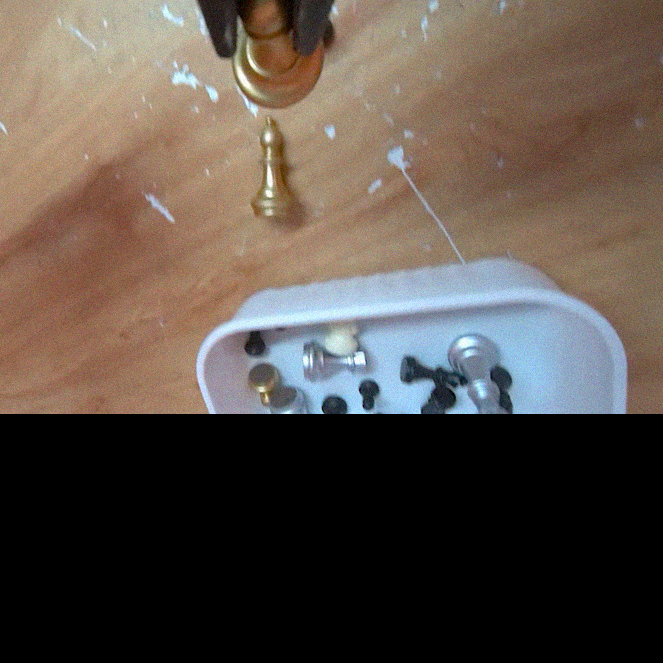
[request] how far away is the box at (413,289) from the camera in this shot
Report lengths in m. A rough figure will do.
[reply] 0.25 m
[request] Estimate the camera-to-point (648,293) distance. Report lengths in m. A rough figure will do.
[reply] 0.28 m
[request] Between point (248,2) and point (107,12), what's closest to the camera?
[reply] point (248,2)
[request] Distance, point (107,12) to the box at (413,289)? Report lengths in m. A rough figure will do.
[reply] 0.25 m
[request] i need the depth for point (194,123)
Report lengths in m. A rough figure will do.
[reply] 0.28 m
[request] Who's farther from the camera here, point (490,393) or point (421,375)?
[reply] point (421,375)
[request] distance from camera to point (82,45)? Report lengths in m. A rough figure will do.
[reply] 0.27 m
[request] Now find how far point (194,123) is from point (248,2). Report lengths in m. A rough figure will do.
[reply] 0.20 m
